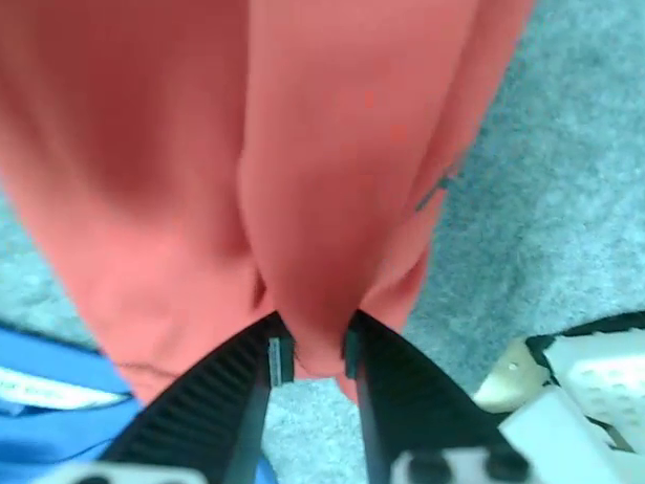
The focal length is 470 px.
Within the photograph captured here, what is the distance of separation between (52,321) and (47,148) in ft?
0.221

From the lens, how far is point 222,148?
0.133 m

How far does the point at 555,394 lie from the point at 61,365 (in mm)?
189

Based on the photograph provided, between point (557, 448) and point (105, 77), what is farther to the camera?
point (557, 448)

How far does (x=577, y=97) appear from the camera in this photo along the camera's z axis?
0.485 feet

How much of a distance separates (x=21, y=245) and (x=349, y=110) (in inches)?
4.43

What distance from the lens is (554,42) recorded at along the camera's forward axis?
5.47 inches

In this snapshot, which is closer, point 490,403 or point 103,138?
point 103,138

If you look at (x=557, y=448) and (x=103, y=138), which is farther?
(x=557, y=448)

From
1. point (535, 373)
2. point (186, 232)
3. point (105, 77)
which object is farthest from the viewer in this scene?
point (535, 373)

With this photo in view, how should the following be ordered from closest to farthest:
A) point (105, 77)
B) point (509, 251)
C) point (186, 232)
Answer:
point (105, 77) → point (186, 232) → point (509, 251)

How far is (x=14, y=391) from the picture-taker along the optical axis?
168 millimetres

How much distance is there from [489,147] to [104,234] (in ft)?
0.399

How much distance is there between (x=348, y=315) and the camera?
13.6cm

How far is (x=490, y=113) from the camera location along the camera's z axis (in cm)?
14.7

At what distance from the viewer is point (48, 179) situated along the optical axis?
13.0cm

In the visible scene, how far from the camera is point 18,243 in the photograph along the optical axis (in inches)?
5.88

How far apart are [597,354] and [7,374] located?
21.6 centimetres

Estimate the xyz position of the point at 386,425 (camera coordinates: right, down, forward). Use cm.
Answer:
(1.2, 3.4, 8.8)

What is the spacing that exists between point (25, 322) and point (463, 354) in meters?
0.162

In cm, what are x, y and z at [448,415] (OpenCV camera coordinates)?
(2.4, 3.3, 9.0)

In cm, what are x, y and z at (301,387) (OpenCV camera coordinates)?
(-0.8, 5.9, 19.1)

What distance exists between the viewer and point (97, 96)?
122 mm
